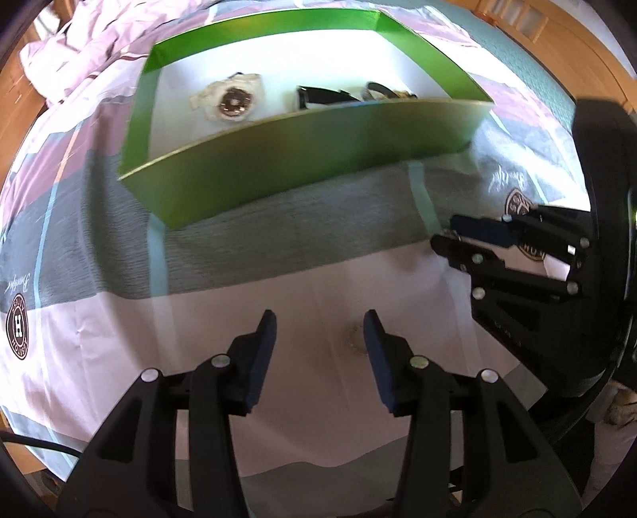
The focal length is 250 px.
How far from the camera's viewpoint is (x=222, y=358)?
80 millimetres

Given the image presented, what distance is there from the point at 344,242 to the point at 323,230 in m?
0.017

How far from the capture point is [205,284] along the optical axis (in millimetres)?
150

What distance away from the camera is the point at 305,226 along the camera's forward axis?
168 millimetres

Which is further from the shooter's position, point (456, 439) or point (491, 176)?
point (491, 176)

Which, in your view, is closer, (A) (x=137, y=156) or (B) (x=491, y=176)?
(A) (x=137, y=156)

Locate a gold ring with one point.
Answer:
[356, 339]

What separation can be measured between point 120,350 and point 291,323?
0.136 m

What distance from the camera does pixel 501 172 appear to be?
194mm

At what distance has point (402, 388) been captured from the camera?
6.7 cm

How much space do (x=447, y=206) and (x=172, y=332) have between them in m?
0.232

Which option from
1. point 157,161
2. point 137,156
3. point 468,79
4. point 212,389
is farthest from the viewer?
point 468,79

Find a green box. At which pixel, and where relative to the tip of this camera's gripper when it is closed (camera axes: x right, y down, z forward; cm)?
(302,159), offset (-1.0, -9.4, 1.4)

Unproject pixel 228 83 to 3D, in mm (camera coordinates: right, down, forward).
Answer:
(-75, -142, 158)

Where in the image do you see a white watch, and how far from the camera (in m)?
[233,99], 0.171 m

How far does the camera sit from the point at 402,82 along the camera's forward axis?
234mm

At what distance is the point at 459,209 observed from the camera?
0.607 ft

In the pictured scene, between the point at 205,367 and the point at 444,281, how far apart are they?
16.3 cm

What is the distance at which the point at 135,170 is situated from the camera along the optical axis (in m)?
0.092

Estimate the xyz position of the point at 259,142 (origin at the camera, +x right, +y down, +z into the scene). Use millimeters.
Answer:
(-31, -58, 117)
